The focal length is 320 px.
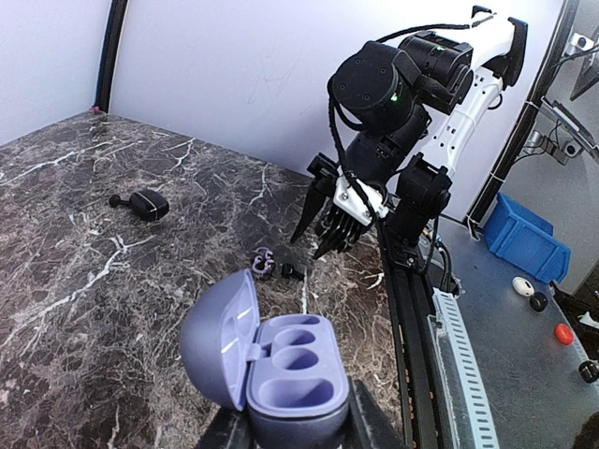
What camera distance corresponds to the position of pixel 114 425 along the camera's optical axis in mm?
179

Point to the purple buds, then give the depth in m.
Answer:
(263,265), 0.384 m

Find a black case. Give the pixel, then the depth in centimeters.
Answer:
(148, 205), 38.2 centimeters

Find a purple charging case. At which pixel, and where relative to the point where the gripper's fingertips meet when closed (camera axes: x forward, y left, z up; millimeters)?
(285, 375), offset (-14, 4, 14)

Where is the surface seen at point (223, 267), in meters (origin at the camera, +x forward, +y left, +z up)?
(0.367, 0.080, -0.048)

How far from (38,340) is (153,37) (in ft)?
2.341

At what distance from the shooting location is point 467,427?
257mm

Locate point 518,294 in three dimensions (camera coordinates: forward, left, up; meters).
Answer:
(0.533, -0.462, -0.139)

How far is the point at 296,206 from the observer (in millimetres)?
549

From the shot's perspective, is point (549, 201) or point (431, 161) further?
point (549, 201)

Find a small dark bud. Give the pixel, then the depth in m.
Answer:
[115,198], 0.383 m

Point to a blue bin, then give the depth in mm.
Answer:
[524, 245], 615 mm

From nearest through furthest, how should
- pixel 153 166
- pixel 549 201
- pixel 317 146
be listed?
pixel 153 166
pixel 317 146
pixel 549 201

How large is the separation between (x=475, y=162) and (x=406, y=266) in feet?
1.304

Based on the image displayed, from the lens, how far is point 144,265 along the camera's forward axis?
12.76 inches

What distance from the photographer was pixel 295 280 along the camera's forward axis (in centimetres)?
38.6

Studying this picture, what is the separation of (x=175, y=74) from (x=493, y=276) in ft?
2.762

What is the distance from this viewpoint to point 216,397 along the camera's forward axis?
2.70 inches

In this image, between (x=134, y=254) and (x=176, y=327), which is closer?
(x=176, y=327)

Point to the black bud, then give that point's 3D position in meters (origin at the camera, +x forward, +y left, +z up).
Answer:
(292, 271), at (0.390, -0.001, -0.056)

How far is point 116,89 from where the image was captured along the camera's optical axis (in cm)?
71.3

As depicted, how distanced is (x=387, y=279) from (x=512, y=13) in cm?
65.5

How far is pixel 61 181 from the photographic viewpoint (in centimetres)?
38.9
